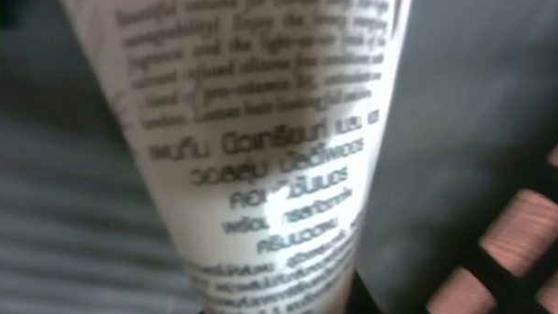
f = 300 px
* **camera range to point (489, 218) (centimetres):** 10.1
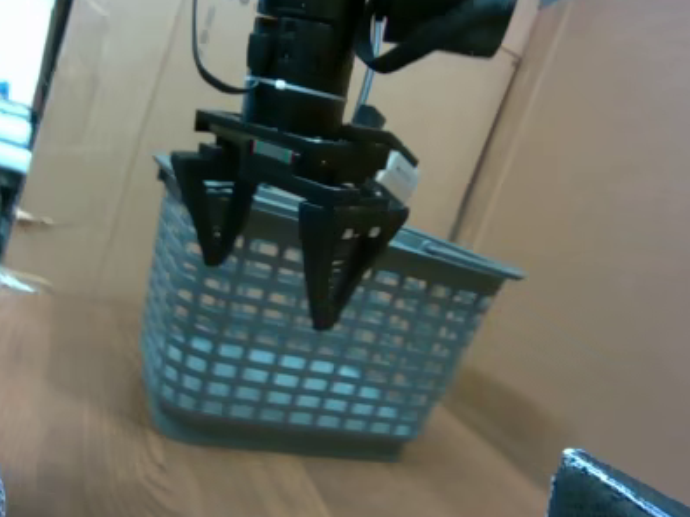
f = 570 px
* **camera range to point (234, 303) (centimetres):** 55.7
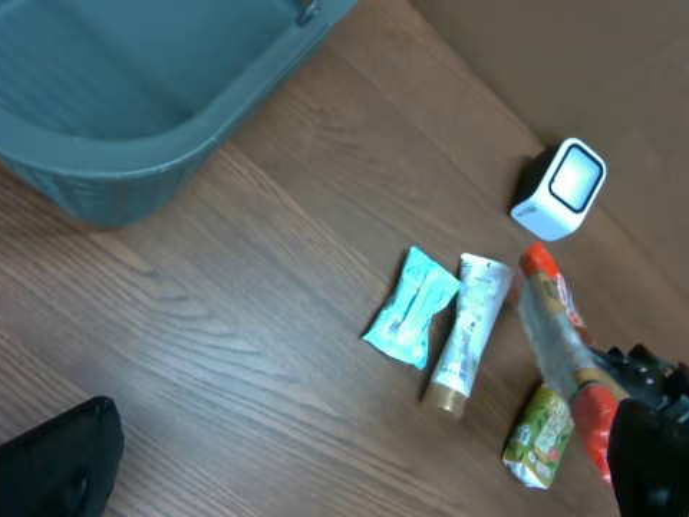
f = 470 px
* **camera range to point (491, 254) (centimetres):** 64.9
